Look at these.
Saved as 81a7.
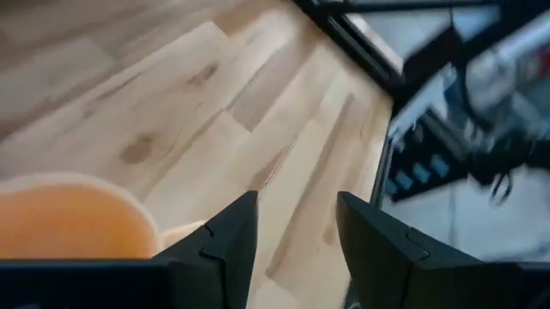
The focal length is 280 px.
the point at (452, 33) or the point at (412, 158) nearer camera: point at (452, 33)
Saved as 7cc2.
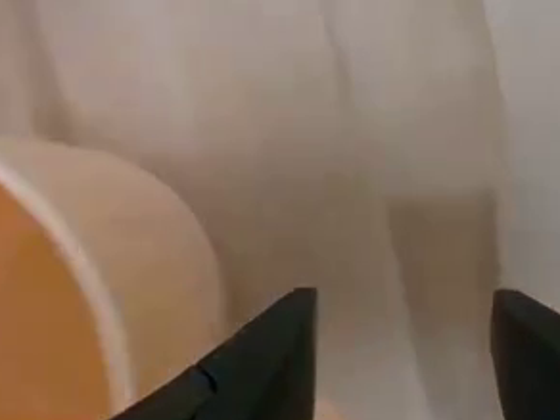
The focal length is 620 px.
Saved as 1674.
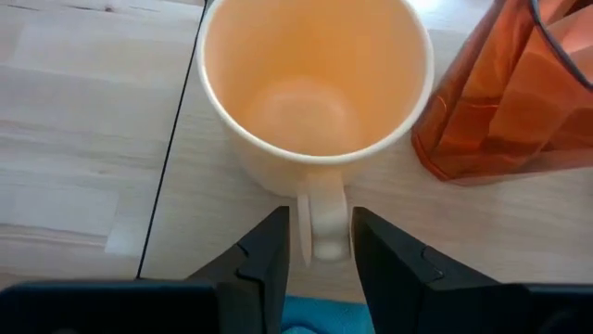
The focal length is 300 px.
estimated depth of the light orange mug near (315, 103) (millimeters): 172
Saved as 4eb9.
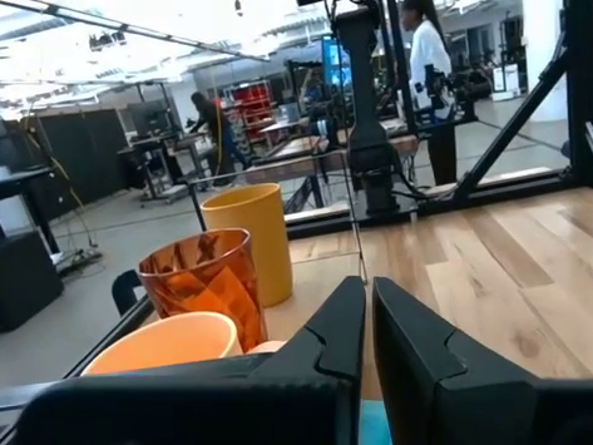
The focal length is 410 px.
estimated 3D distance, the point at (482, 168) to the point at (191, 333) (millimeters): 621
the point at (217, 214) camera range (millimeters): 419
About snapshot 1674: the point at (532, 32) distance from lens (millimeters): 89
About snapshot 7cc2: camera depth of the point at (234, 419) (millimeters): 62
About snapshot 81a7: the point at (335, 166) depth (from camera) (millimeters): 392
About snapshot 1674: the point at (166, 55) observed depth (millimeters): 255
